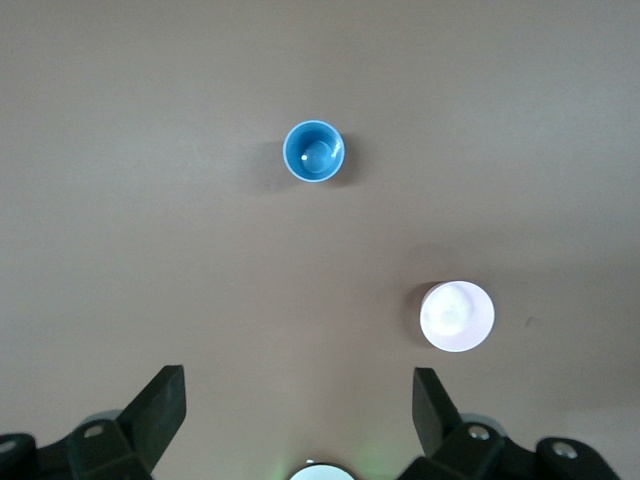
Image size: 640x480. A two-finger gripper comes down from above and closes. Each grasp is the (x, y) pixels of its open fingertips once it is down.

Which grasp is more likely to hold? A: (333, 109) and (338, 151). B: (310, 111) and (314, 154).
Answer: B

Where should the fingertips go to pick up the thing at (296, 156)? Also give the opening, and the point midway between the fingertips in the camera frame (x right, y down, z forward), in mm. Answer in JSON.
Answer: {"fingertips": [[317, 116], [344, 171]], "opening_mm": 89, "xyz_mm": [12, -148, 574]}

